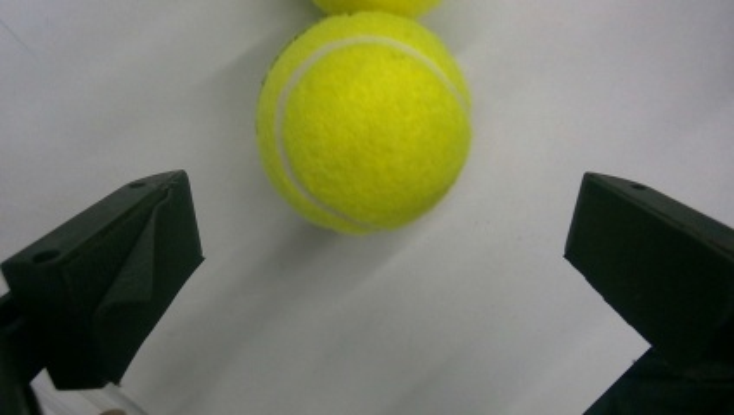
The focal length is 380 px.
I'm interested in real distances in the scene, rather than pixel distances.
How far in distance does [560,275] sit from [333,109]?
0.15m

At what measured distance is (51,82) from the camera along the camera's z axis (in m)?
0.13

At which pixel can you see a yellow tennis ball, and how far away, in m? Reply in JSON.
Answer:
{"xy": [366, 121], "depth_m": 0.093}

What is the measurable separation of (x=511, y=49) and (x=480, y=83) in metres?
0.02

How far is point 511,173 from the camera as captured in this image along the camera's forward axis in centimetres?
17.1

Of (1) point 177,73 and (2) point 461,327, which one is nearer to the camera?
(1) point 177,73

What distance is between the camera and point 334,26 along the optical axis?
0.10 metres

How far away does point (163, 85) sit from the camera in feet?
0.45

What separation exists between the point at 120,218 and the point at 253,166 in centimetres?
8.7

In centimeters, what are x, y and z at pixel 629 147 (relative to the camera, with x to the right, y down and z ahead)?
(12.9, -3.0, 18.3)

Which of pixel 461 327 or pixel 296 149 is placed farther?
pixel 461 327

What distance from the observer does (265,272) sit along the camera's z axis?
15.3cm

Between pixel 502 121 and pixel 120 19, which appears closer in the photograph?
pixel 120 19

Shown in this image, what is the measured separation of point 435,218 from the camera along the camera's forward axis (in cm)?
16.6

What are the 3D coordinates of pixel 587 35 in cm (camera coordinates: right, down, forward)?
(10.2, -8.0, 17.2)

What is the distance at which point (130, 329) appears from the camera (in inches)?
2.49

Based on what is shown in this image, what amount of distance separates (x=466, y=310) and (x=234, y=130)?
0.13 meters

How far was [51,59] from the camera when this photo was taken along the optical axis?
0.13 meters
